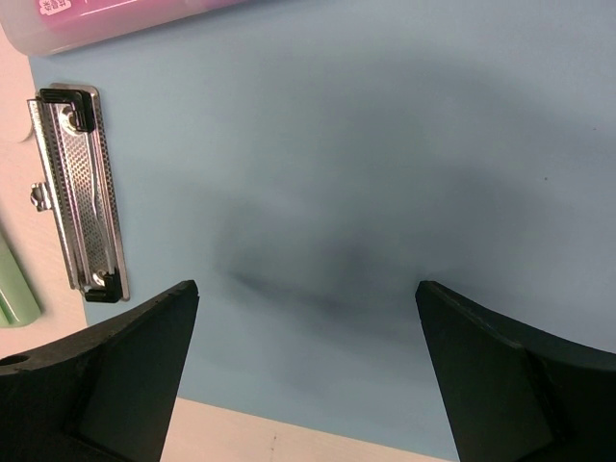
Question: Tell me the distance from the viewpoint to the spot at pixel <483, 96>. Report lengths in metres.
Answer: About 0.122 m.

Question: Could you estimate how far the spot at pixel <482, 228> is from the camera (metres)?
Answer: I'd say 0.138 m.

Question: So is the spot at pixel <195, 126> further from the camera than 0.21 m, would you say?
Answer: No

Question: the depth at the spot at pixel <385, 153> (metres)?
Answer: Its depth is about 0.135 m.

Question: Is the separation between the spot at pixel <451, 333> and the camera under 0.073 m?
Answer: No

Question: Report the depth value at the spot at pixel <258, 53>. Report lengths in metres.
Answer: I'd say 0.131 m.

Question: If I'm looking through this camera, how far away is the spot at pixel <343, 240> (metres)?
Answer: Around 0.151 m.

